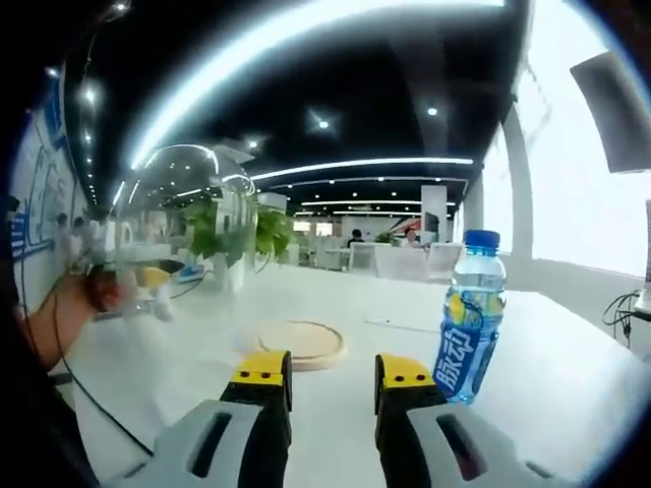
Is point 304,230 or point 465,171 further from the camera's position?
point 304,230

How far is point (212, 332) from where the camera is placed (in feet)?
1.111

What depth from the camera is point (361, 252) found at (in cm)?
222.9

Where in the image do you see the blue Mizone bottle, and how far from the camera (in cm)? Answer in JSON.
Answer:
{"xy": [463, 325], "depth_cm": 16.7}

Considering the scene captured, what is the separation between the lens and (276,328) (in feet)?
1.229

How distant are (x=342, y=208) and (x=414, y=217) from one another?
6.250ft

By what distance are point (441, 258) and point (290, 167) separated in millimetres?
3792

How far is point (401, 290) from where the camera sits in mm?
850

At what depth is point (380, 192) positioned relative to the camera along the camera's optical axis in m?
5.383

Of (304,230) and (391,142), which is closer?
(391,142)

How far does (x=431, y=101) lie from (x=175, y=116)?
3784 millimetres

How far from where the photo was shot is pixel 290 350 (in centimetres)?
30.3

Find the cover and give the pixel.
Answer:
(188, 203)

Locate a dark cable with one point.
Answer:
(89, 395)

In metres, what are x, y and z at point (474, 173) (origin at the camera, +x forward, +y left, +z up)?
(4.020, -3.288, 1.833)

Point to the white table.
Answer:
(570, 386)

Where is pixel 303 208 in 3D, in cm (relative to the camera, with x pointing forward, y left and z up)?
(558.6, 79.4, 113.0)

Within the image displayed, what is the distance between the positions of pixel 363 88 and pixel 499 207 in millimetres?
2573

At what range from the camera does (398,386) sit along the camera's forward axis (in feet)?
0.235

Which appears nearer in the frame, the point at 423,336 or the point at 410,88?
the point at 423,336

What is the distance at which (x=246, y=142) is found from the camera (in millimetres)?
3368
